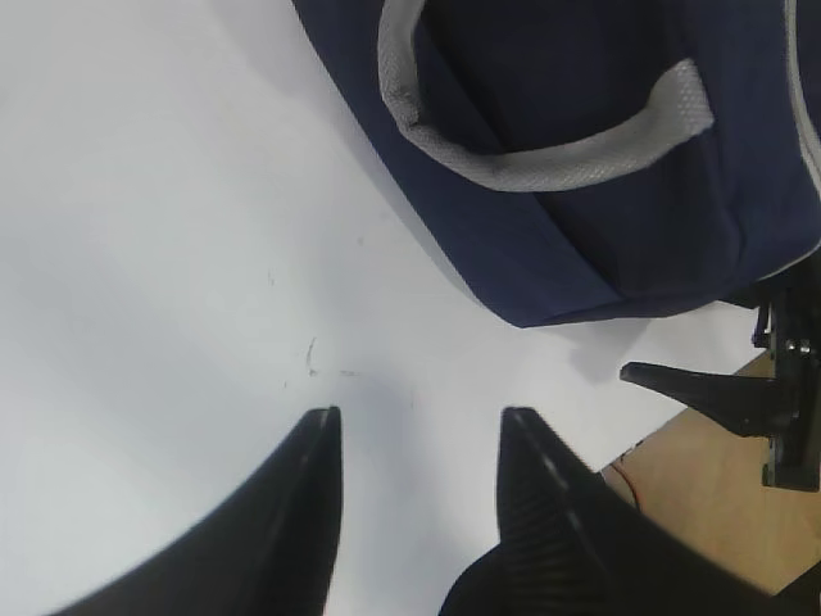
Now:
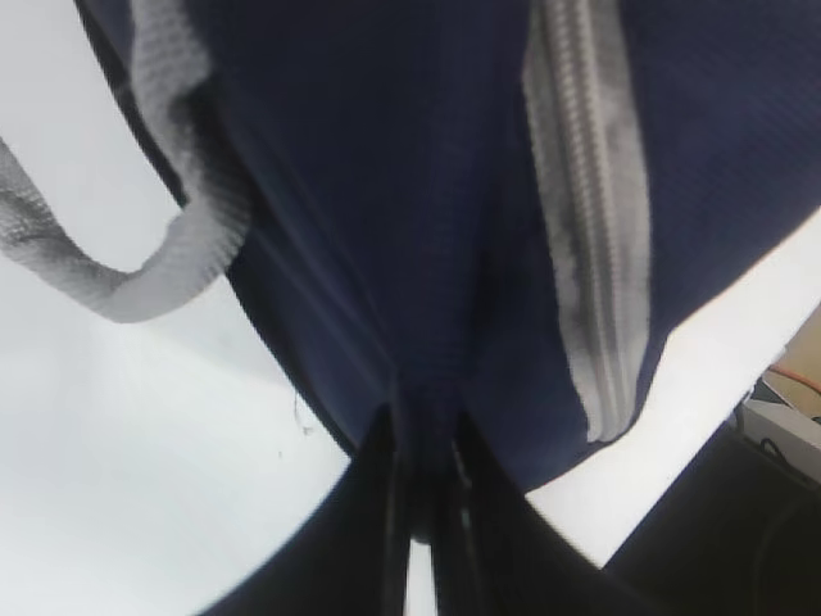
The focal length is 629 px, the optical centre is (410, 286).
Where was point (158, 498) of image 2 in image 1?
[183, 401]
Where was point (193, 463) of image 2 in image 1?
[223, 381]
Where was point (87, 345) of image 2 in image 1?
[172, 256]
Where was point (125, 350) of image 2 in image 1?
[201, 271]
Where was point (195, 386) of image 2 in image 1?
[248, 320]
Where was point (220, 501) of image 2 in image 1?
[233, 419]
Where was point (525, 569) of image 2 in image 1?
on the gripper
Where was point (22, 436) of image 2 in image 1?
[86, 313]
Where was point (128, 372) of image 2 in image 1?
[198, 290]
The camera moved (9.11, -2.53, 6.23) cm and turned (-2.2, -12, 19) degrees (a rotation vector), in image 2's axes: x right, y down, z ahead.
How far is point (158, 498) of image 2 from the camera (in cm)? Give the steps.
In image 1: (183, 401)
Lens distortion: small
With the camera's turn undone = (183, 401) rotated by (2.2, 12, -19) degrees = (365, 415)
Shift in x = 365 - 158 = 207 px
Pixels from centre = 365 - 410 = -45 px
Depth = (focal length * move right - pixels from centre * move ahead) / shift = (629 * 9.11 - (-45) * 6.23) / 207 = (5730.19 - (-280.35)) / 207 = 6010.54 / 207 = 29.0 cm
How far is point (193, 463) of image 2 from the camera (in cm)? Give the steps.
In image 1: (223, 381)
Lens distortion: small
With the camera's turn undone = (223, 381) rotated by (2.2, 12, -19) degrees = (393, 386)
Shift in x = 393 - 193 = 200 px
Pixels from centre = 393 - 410 = -17 px
Depth = (focal length * move right - pixels from centre * move ahead) / shift = (629 * 9.11 - (-17) * 6.23) / 200 = (5730.19 - (-105.91)) / 200 = 5836.1 / 200 = 29.2 cm
